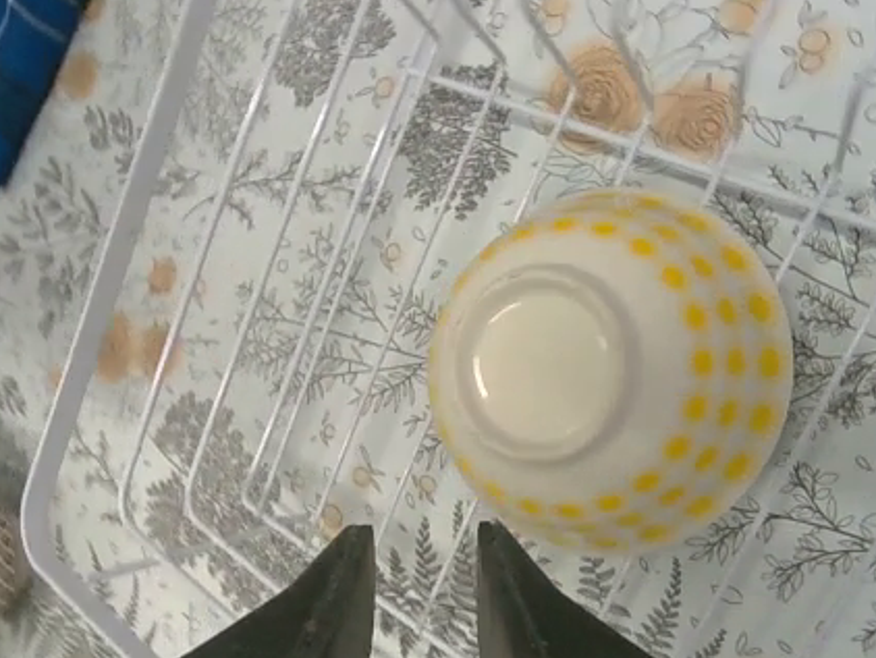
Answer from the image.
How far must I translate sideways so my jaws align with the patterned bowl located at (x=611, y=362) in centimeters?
right 5.0
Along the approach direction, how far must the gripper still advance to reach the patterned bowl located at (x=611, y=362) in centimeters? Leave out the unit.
7.5
